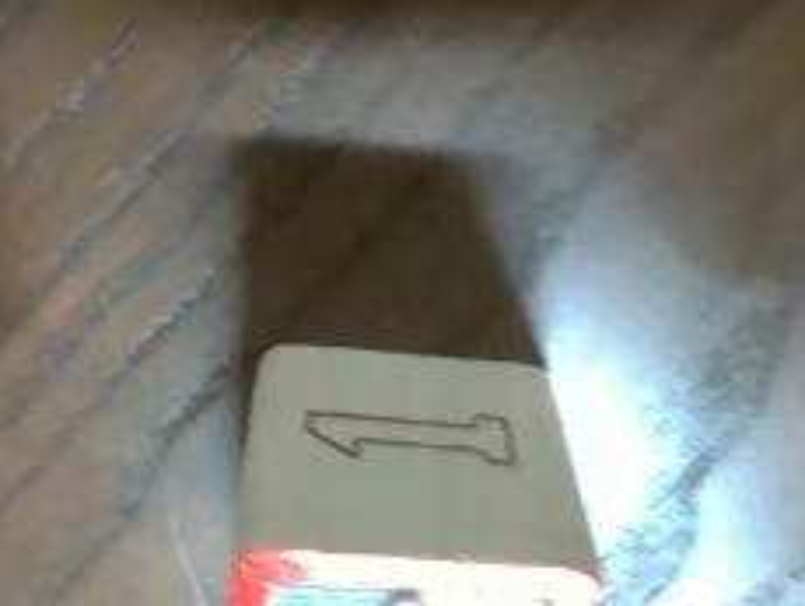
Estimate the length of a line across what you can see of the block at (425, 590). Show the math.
Real span ≈ 2.9 cm
Opposite edges: (235, 575), (598, 604)
Apparent span = √((598 - 235)² + (604 - 575)²) = 364 px
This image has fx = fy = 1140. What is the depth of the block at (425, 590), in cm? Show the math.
Depth = focal length · real span / apparent span = 1140 · 2.9 / 364 = 9.1 cm
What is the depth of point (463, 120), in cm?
10.7
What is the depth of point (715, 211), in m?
0.112
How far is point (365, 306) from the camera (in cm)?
11.4
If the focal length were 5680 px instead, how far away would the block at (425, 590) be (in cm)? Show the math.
Depth = focal length · real span / apparent span = 5680 · 2.9 / 364 = 45.3 cm
